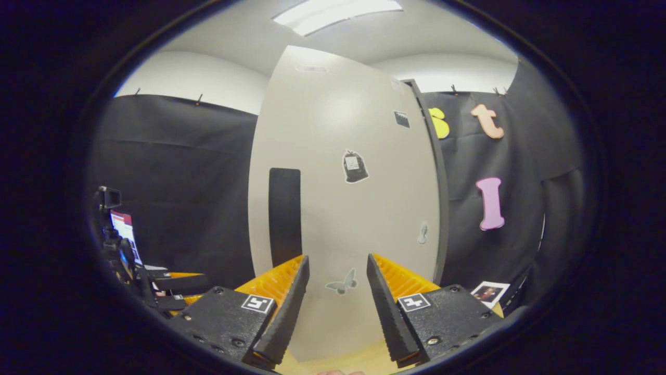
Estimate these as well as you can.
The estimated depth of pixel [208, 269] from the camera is 0.368 m.
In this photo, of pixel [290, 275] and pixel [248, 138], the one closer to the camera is pixel [290, 275].
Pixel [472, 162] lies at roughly 0.308 m from the camera.
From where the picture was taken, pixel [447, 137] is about 0.352 m away.
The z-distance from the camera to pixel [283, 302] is 0.068 m.
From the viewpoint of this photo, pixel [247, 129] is 0.515 m away.
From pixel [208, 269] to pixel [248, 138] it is 0.539 m.
